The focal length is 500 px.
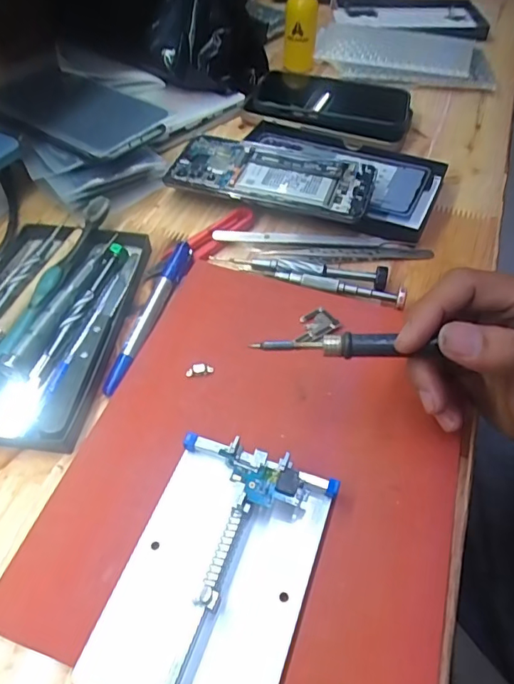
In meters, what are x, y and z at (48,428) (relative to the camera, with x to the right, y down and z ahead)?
(-0.112, 0.046, 0.271)

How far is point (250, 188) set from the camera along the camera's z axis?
389mm

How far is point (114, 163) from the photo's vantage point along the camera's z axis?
385mm

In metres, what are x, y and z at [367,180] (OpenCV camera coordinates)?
(0.089, -0.129, 0.404)

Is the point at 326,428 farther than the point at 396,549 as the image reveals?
Yes

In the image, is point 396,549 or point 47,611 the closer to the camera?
point 47,611

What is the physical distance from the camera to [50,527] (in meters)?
0.246

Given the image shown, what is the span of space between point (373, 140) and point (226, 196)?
159 millimetres

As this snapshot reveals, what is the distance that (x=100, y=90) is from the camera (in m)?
0.425

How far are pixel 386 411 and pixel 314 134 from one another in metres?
0.280

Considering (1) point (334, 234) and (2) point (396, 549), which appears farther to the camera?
(1) point (334, 234)

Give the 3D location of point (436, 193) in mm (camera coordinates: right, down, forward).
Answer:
(149, -125, 421)

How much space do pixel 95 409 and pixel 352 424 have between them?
5.89 inches

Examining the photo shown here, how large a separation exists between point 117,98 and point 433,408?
349mm

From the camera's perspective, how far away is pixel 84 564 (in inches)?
9.28

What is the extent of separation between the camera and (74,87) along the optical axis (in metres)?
0.440

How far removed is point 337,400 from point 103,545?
146 mm

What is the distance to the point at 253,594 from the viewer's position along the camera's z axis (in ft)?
0.744

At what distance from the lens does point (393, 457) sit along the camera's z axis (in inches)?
10.76

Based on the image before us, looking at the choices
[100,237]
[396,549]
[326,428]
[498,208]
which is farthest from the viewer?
[498,208]

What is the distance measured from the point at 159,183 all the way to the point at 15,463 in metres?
0.244

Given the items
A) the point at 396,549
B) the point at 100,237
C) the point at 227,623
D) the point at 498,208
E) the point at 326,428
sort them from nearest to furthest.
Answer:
the point at 227,623, the point at 396,549, the point at 326,428, the point at 100,237, the point at 498,208

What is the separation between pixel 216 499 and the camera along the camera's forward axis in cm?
24.4
